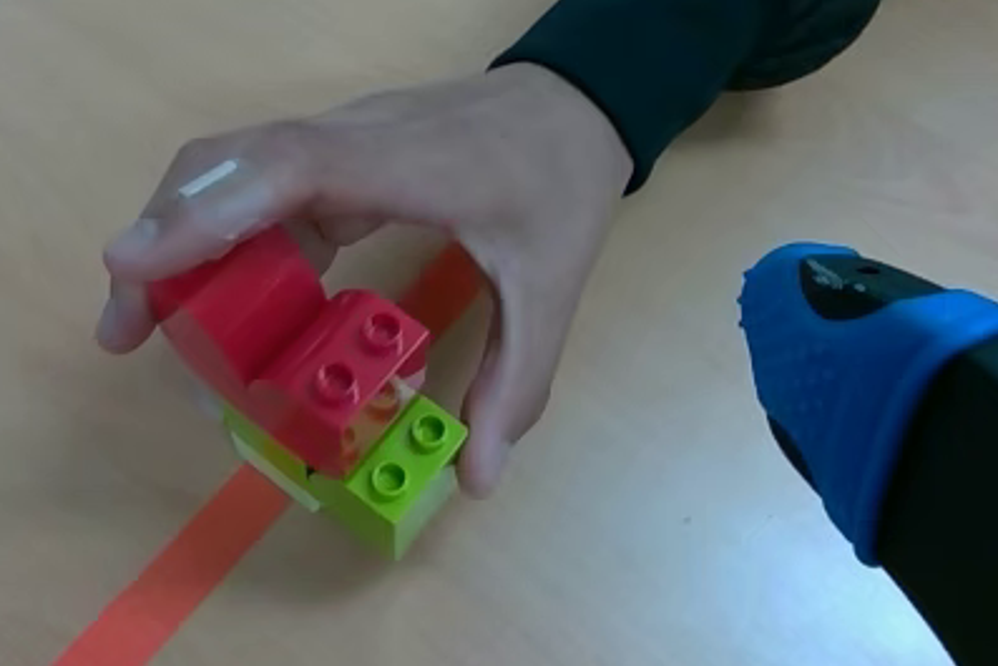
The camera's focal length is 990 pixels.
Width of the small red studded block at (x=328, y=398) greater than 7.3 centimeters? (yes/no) no
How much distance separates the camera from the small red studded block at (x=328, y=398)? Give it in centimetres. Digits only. 22.4
